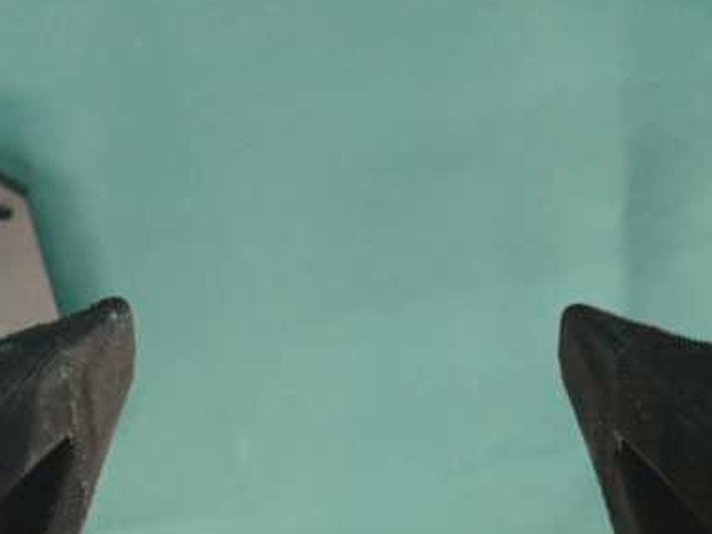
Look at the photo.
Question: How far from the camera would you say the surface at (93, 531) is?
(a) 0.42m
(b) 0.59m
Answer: a

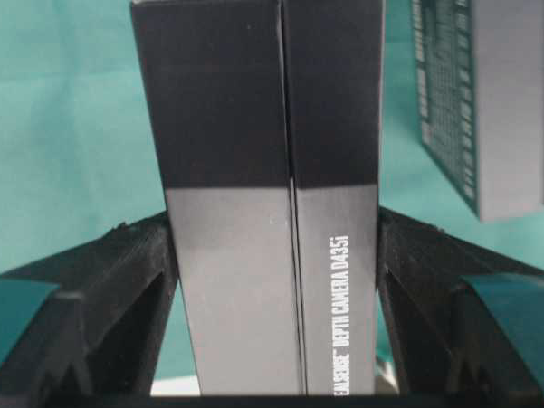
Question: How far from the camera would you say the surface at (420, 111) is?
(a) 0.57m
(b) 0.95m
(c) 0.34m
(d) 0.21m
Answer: c

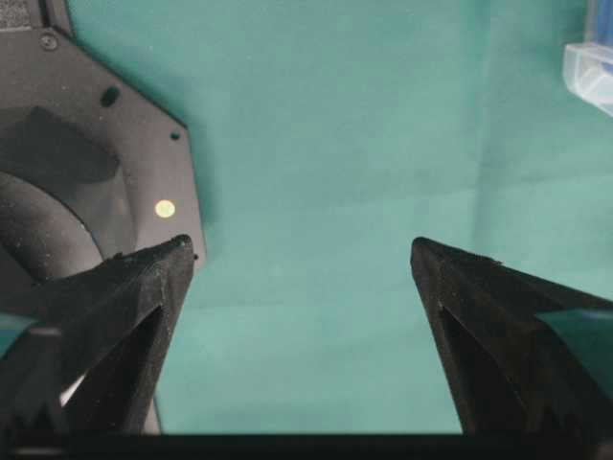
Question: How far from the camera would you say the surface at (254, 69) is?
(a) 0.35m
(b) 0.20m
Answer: a

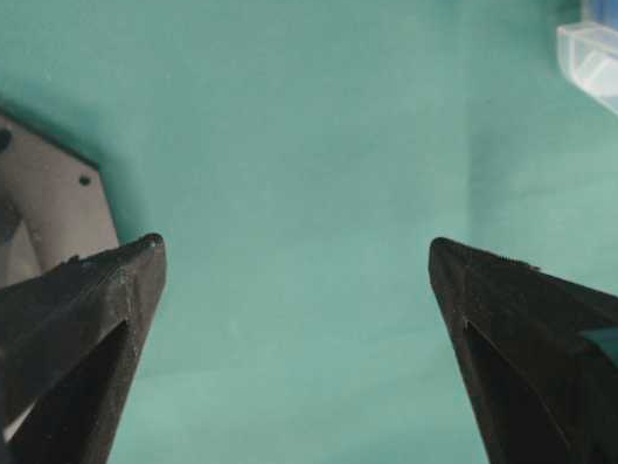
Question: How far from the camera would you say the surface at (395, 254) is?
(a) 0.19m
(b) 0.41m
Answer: b

